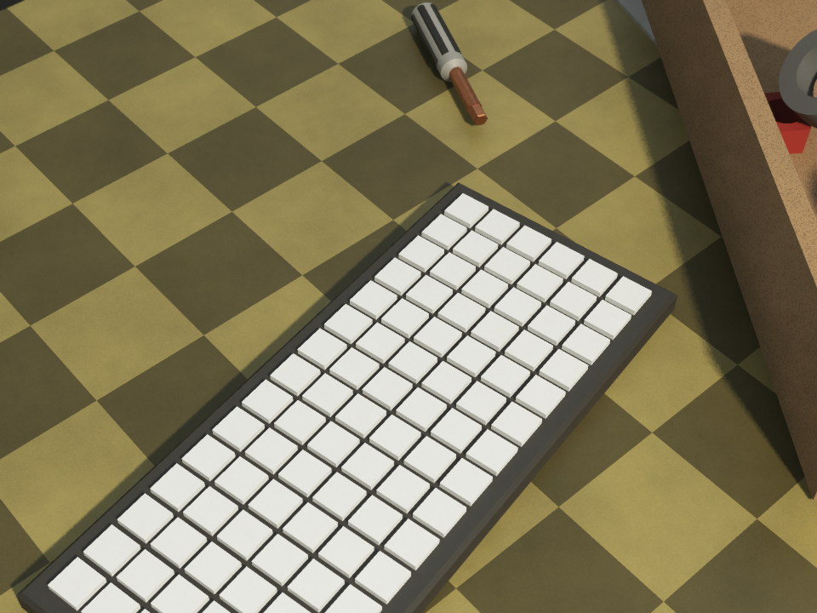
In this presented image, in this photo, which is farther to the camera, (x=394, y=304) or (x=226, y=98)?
(x=226, y=98)

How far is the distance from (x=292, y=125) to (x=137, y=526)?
274 millimetres

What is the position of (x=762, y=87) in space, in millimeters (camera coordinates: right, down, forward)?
(202, -125, 733)

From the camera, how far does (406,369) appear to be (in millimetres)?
582

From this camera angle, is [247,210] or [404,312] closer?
[404,312]

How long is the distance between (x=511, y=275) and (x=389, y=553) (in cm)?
16.2

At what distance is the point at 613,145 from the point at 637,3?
0.428ft

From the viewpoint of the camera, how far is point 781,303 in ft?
1.90

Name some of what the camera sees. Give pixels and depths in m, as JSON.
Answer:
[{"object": "keyboard", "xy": [374, 432], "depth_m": 0.563}]

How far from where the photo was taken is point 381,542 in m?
0.53

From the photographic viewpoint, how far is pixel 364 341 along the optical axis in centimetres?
59.3

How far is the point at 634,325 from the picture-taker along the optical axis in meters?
0.60

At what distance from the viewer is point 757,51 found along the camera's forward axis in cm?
75.5

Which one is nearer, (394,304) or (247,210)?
(394,304)

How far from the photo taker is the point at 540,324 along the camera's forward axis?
60.0 cm

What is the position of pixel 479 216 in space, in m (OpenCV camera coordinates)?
(0.036, -0.045, 0.648)

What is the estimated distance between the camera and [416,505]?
53.8 cm

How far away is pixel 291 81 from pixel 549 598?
0.35 meters
